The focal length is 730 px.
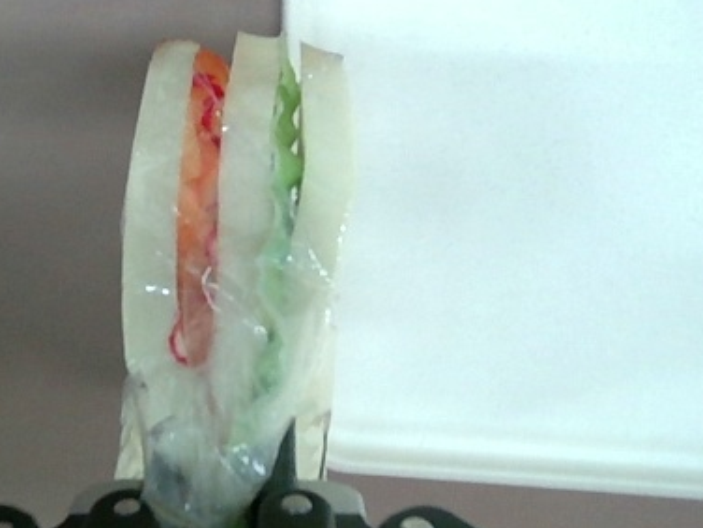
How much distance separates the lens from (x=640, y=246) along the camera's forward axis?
297 millimetres

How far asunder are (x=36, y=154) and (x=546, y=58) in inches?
8.07

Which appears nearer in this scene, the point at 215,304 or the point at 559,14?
the point at 215,304

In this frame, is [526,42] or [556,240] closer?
[526,42]

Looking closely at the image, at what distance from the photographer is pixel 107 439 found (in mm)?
340

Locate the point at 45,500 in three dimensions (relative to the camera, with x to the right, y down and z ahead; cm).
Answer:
(-15.2, 11.7, 35.4)

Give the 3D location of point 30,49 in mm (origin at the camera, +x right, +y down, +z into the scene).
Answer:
(-127, -84, 271)

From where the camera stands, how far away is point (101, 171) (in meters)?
0.290

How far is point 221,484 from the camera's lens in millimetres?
120

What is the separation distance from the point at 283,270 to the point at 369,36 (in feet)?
0.515

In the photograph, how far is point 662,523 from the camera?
1.142ft

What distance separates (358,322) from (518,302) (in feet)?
0.219

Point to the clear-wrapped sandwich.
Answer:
[238, 255]

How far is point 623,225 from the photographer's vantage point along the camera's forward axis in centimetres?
29.4

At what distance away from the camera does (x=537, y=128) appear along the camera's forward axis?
27.9 cm

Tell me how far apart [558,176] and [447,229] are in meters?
0.047

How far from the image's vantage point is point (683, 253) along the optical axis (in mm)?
298

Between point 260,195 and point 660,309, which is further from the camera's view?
point 660,309
